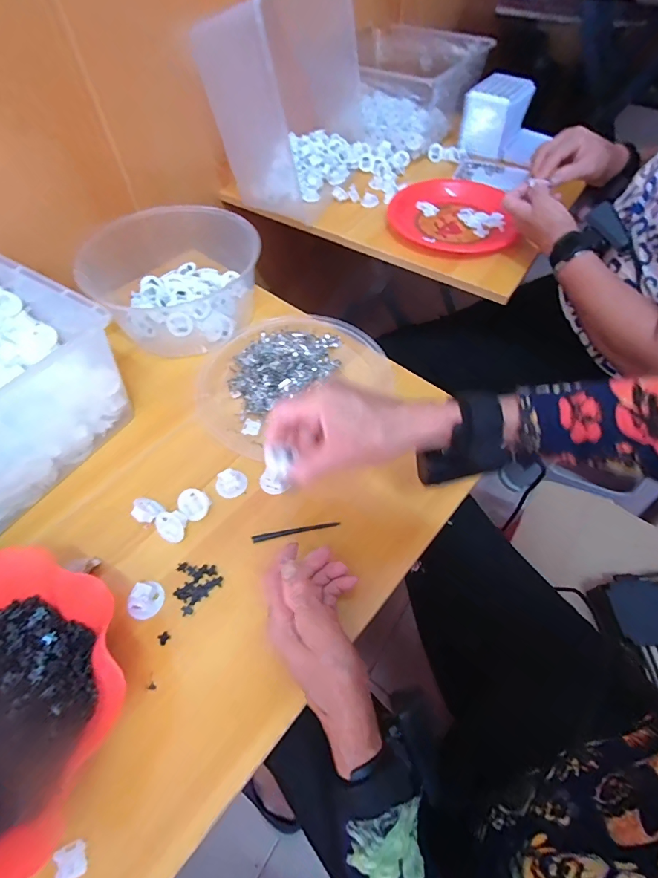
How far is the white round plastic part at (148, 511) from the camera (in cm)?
43.0
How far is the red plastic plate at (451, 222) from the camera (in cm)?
73.8
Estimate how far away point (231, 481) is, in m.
0.448
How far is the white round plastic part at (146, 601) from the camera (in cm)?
38.2
